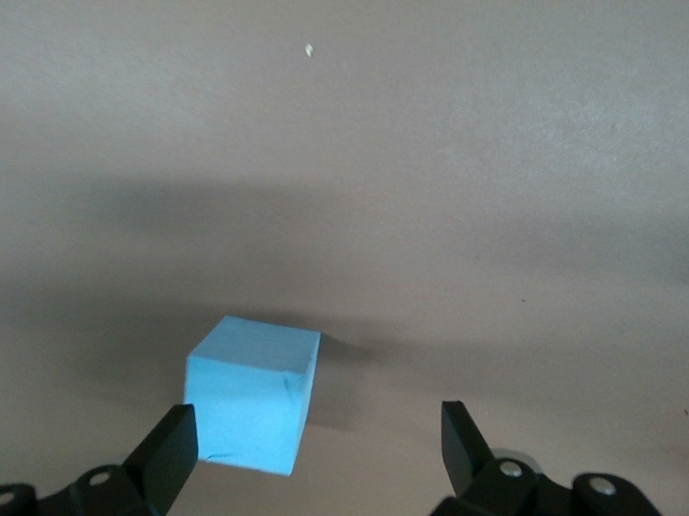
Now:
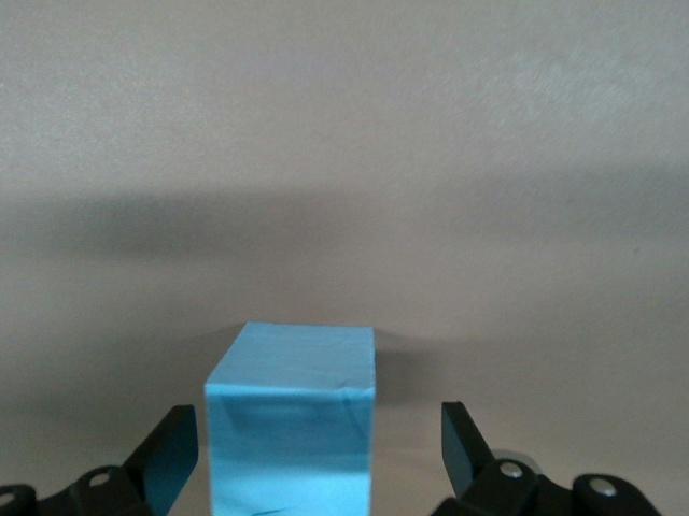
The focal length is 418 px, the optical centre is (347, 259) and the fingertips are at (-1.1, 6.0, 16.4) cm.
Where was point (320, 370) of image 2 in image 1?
[273, 355]
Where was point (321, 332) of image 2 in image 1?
[281, 329]
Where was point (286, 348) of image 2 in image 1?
[252, 337]
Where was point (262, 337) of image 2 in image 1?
[235, 328]
